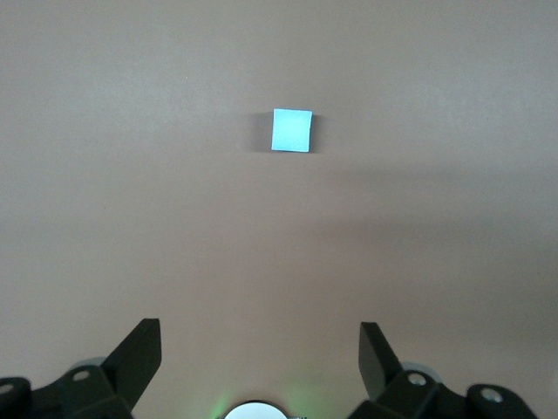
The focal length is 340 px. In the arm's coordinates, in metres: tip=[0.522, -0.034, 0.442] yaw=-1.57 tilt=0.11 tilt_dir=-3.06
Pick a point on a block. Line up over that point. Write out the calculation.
Block: pixel (292, 129)
Spot straight below the gripper: (273, 199)
Gap right in the image: about 0.032 m
Gap up in the image: about 0.116 m
Image right, in the arm's axes = (cos(yaw), sin(yaw)) = (cos(-1.57), sin(-1.57)) = (0.001, -1.000)
Image up, in the arm's axes = (-sin(yaw), cos(yaw)) = (1.000, 0.001)
Move = gap right * image right + gap up * image up = 0.032 * (0.001, -1.000) + 0.116 * (1.000, 0.001) = (0.116, -0.032) m
Target = tip + move = (0.522, -0.034) + (0.116, -0.032) = (0.638, -0.066) m
Distance to move = sqrt(0.116^2 + (-0.032)^2) = 0.120 m
Already lined up (within 0.02 m)? 0.120 >= 0.02, so no
